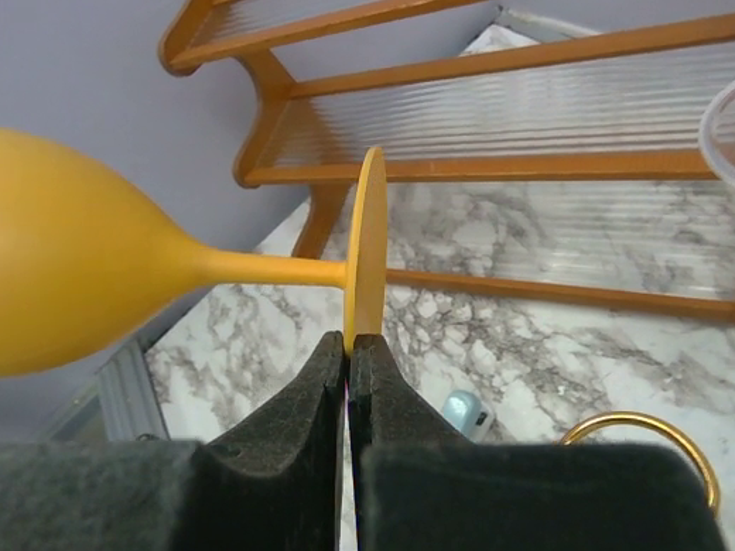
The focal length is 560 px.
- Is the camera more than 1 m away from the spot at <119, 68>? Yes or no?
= No.
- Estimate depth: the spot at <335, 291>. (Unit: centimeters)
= 69.3
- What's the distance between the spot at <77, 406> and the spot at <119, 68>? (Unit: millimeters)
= 510
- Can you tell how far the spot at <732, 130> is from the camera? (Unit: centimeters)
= 20.2
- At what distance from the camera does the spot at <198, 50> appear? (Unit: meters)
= 0.528
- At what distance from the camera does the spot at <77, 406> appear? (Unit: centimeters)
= 85.0
